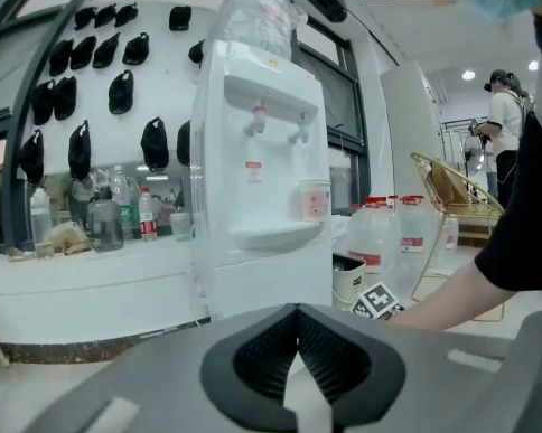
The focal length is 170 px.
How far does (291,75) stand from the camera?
0.327 metres

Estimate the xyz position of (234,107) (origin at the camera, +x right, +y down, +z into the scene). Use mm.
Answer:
(-76, -215, 304)

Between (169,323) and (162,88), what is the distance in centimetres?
112.3

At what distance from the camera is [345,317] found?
0.082 metres

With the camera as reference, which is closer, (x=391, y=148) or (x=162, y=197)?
(x=162, y=197)

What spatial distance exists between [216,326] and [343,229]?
38.38 inches

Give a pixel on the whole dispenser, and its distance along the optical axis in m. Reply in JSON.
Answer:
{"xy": [262, 159], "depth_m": 0.341}

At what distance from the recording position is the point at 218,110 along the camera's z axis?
260 mm

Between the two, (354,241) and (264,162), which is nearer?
(264,162)

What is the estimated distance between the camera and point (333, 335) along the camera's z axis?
2.67 inches

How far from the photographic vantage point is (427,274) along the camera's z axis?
0.796 meters

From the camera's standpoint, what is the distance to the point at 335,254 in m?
0.830

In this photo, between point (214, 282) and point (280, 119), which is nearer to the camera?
point (214, 282)

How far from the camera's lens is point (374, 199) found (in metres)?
0.746

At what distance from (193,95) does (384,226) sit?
1.221 meters

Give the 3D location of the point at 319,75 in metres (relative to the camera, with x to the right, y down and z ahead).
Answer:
(0.394, -1.270, 1.214)

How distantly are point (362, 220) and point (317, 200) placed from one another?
1.733 feet

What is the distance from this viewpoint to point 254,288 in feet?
1.000
